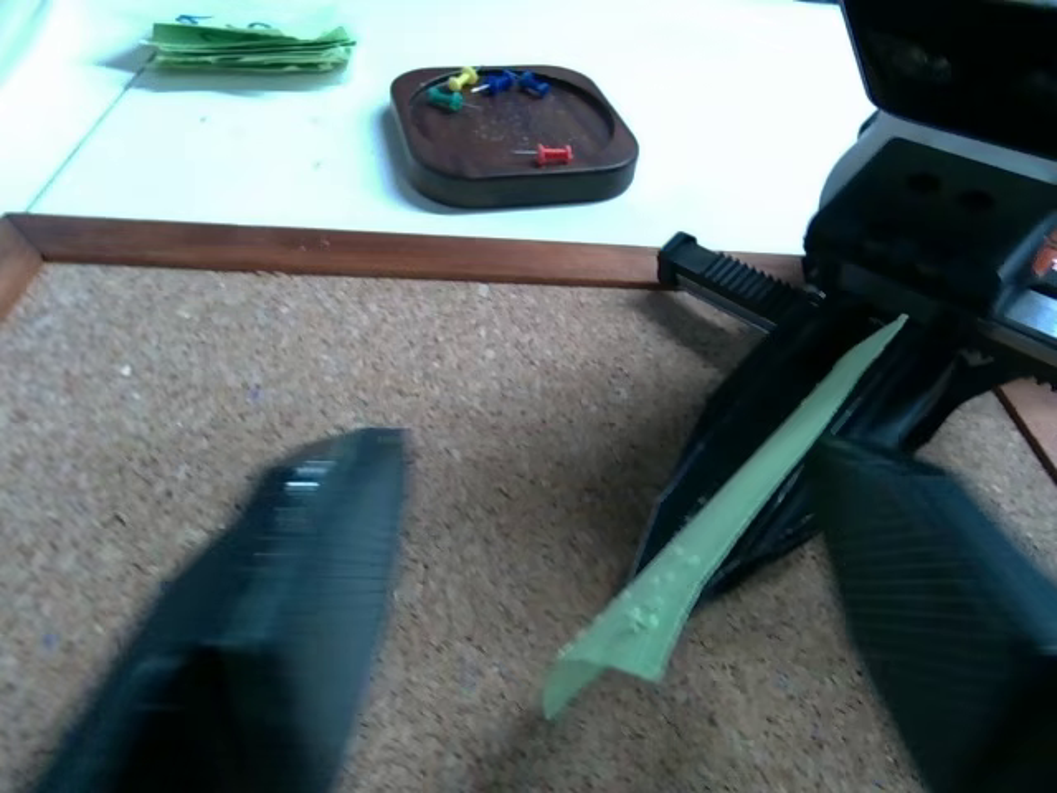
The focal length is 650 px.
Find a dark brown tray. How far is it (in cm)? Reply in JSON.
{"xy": [433, 166], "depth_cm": 22.5}
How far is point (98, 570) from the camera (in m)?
0.122
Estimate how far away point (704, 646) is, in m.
0.124
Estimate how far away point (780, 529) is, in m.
0.119
